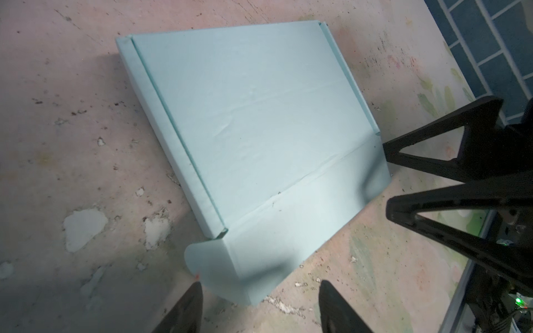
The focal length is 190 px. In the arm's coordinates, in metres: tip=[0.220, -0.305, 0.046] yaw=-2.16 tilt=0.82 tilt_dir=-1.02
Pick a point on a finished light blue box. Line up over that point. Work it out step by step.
Finished light blue box: pixel (256, 108)
Where the gripper would land: (255, 289)
Error right in the image ≈ -0.002 m
Error up in the image ≈ 0.095 m
Image right, in the arm's axes = (cos(yaw), sin(yaw)) = (cos(-2.16), sin(-2.16)) = (-0.556, -0.831)
Image up, in the arm's axes = (-sin(yaw), cos(yaw)) = (0.831, -0.556)
Move = error right * image right + error up * image up = -0.002 * (-0.556, -0.831) + 0.095 * (0.831, -0.556) = (0.080, -0.051) m
New position = tip + move = (0.220, -0.305) + (0.080, -0.051) = (0.300, -0.356) m
Length of the move = sqrt(0.080^2 + (-0.051)^2) = 0.095 m
Lined up before the move (within 0.02 m)? 0.095 >= 0.02, so no
